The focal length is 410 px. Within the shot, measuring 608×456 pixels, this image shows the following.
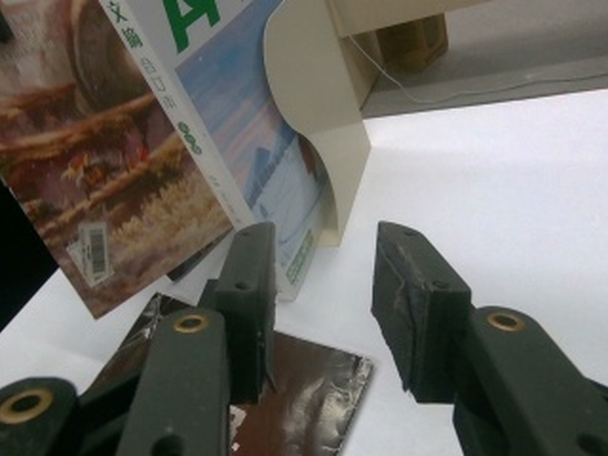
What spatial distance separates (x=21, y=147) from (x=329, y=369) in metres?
0.248

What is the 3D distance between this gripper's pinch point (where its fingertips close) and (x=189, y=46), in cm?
14.5

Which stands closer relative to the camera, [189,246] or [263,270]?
[263,270]

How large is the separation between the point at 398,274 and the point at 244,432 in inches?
8.19

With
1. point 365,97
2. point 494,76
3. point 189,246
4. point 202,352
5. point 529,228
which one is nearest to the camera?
point 202,352

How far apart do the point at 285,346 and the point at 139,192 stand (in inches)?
6.38

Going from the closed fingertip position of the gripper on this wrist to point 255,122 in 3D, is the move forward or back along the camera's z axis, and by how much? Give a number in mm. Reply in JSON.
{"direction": "forward", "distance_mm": 140}

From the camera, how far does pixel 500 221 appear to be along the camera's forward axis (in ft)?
0.974

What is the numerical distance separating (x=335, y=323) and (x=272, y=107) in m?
0.152

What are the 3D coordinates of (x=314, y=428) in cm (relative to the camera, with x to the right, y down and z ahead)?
(0.6, 11.6, 23.8)

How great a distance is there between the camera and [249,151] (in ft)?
0.823

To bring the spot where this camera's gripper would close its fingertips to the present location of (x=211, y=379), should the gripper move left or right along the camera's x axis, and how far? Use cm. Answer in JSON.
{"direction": "left", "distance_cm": 1.7}

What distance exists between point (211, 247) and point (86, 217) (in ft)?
0.412

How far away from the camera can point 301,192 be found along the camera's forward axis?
311 millimetres

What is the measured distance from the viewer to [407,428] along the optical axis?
223 mm

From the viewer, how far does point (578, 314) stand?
233 millimetres

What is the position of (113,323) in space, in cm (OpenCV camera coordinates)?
(-17.7, 8.9, 37.4)

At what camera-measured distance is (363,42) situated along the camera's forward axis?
1.777 m

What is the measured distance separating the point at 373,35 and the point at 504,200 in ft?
5.729

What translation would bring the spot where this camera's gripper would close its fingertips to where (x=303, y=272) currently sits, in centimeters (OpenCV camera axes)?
(-0.5, 2.8, 21.0)

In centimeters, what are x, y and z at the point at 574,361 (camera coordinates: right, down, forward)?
(13.9, 6.9, 21.7)

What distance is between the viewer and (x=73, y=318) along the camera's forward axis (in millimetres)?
404

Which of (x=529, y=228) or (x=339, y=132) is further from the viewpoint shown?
(x=339, y=132)

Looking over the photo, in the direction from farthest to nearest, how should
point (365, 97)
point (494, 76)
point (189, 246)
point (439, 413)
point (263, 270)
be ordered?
point (365, 97) → point (494, 76) → point (189, 246) → point (439, 413) → point (263, 270)

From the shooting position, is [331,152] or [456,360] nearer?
[456,360]

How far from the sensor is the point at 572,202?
0.286 m

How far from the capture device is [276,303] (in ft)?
1.044
